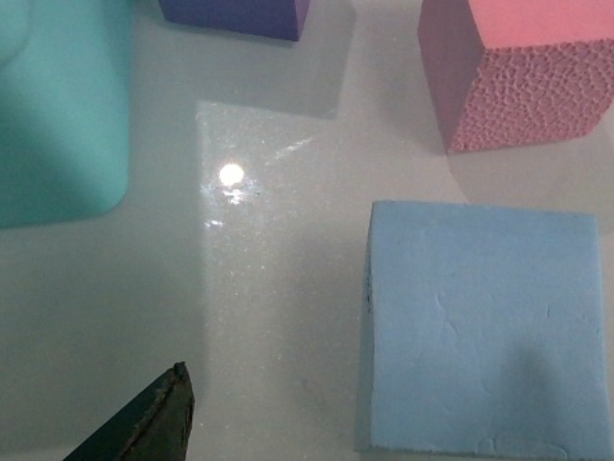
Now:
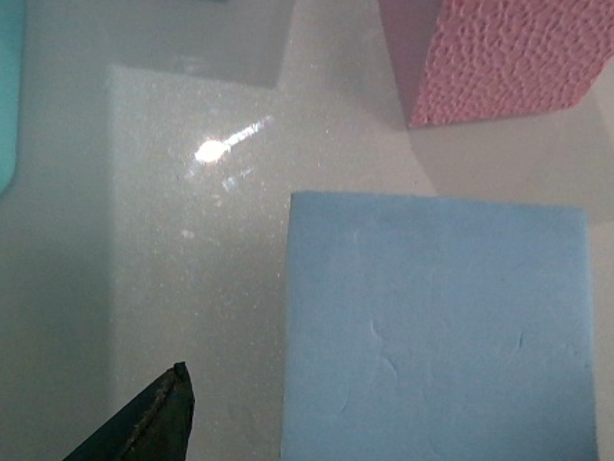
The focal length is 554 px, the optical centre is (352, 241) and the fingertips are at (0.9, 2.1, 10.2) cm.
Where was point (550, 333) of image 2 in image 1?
[570, 306]
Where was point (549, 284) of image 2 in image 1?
[569, 271]
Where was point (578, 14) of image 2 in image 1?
[590, 63]
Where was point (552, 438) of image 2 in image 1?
[573, 381]
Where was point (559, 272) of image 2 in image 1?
[576, 261]
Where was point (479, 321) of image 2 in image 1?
[516, 297]
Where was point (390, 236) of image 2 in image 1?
[448, 233]
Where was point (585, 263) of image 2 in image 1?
[595, 255]
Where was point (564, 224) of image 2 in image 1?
[580, 226]
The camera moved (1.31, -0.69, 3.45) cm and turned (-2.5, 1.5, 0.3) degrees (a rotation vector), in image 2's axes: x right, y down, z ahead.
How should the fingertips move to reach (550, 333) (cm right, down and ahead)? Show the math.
Same point in image 1: (570, 306)
Lens distortion: small
With the camera's turn undone = (570, 306) rotated by (2.5, -1.5, -0.3) degrees = (553, 280)
Parallax in y = 280 − 333 = -53 px
Pixels from centre = 280 − 241 = 39 px
Depth = (focal length × move down − pixels from centre × move ahead) / parallax = (554 × (-0.69) − 39 × 3.45) / (-53) = (-382.26 − 134.55) / (-53) = -516.81 / (-53) = 9.8 cm
Right of the camera = (x − centre x) × depth / focal length = (550 − 352) × 9.8 / 554 = 3.5 cm
Down from the camera = (y − centre y) × depth / focal length = (333 − 241) × 9.8 / 554 = 1.6 cm
Offset = (right, down, depth) − fingertips = (3.5, 1.6, 9.8) − (0.9, 2.1, 10.2) = (2.6, -0.5, -0.4) cm
Between the fingers? maybe
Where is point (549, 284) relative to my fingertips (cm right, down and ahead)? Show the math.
Same point in image 1: (569, 271)
Lens distortion: small
With the camera's turn undone = (569, 271) rotated by (2.5, -1.5, -0.3) degrees = (552, 246)
Parallax in y = 246 − 284 = -38 px
Pixels from centre = 246 − 241 = 5 px
Depth = (focal length × move down − pixels from centre × move ahead) / parallax = (554 × (-0.69) − 5 × 3.45) / (-38) = (-382.26 − 17.25) / (-38) = -399.51 / (-38) = 10.5 cm
Right of the camera = (x − centre x) × depth / focal length = (549 − 352) × 10.5 / 554 = 3.7 cm
Down from the camera = (y − centre y) × depth / focal length = (284 − 241) × 10.5 / 554 = 0.8 cm
Offset = (right, down, depth) − fingertips = (3.7, 0.8, 10.5) − (0.9, 2.1, 10.2) = (2.8, -1.3, 0.3) cm
Between the fingers? maybe
